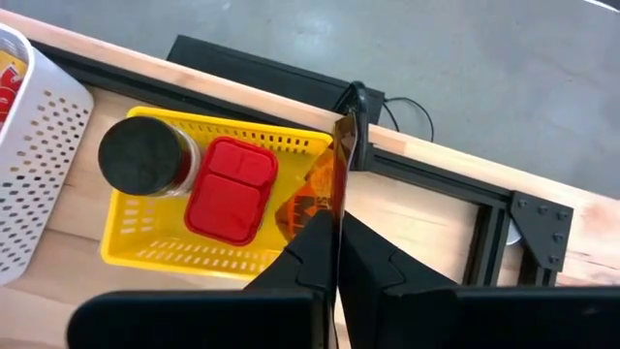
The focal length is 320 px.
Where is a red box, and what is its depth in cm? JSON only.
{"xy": [235, 178], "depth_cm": 20.1}
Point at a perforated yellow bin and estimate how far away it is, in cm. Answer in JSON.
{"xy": [149, 241], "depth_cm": 25.5}
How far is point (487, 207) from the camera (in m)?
0.29
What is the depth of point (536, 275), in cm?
28.2
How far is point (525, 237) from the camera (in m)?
0.28
